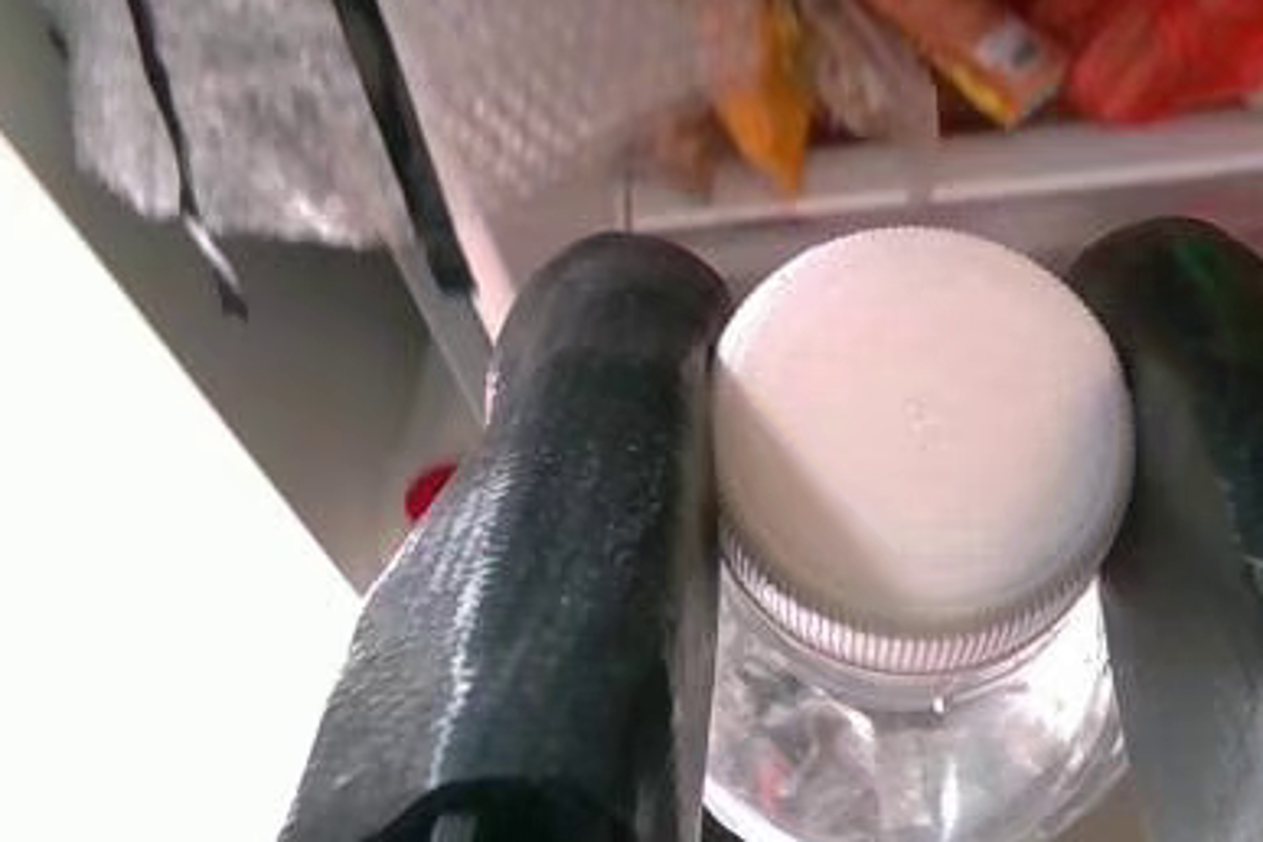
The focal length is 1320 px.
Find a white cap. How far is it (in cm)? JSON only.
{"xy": [921, 403], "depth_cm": 8.1}
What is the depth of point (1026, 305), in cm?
8.6
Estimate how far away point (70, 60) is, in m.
0.402
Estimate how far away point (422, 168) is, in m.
0.367
